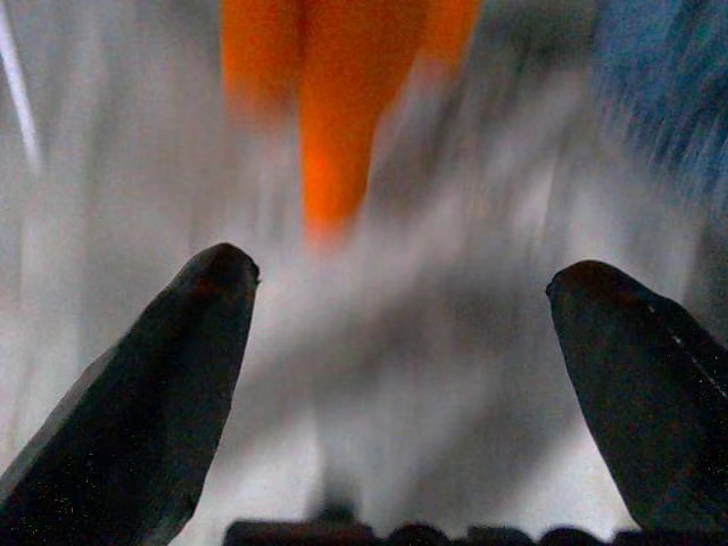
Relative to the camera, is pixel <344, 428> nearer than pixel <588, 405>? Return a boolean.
False
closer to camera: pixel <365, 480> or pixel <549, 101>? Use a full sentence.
Of pixel <365, 480> and pixel <549, 101>, nearest the camera position is pixel <365, 480>.
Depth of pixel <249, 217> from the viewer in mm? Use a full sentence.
The range from the camera to pixel <249, 217> is 732mm.
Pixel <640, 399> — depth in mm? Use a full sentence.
The estimated depth of pixel <640, 399> from the camera is 71mm.
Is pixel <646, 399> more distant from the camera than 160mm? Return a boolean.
False
